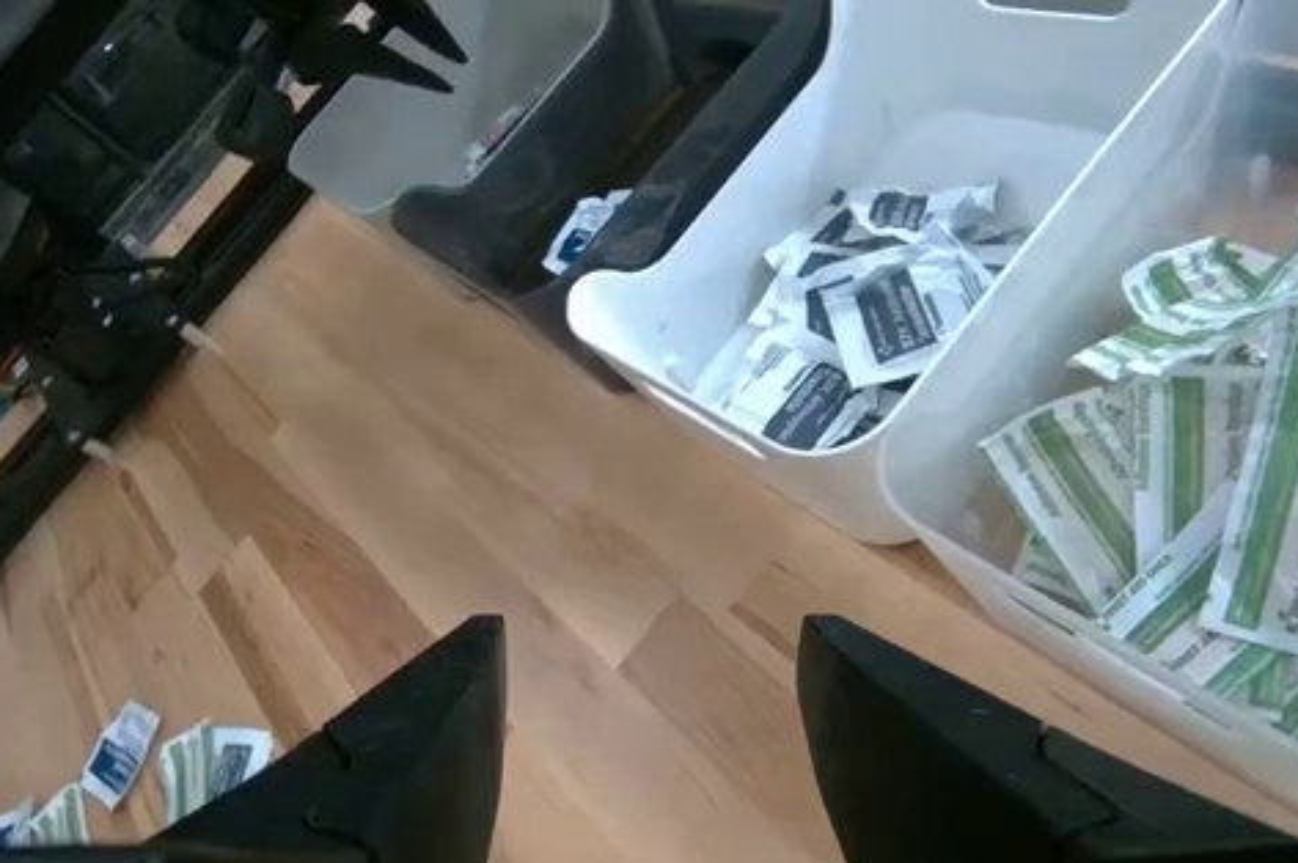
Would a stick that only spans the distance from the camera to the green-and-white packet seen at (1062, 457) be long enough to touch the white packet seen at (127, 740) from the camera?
no
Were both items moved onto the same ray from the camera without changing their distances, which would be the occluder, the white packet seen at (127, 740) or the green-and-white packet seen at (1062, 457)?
the green-and-white packet
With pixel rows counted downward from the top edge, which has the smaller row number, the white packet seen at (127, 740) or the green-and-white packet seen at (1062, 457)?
the green-and-white packet
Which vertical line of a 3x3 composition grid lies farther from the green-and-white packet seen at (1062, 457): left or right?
left
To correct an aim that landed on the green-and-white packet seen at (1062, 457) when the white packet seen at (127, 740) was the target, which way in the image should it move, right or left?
left
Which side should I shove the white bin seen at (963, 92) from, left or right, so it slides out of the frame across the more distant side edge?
right
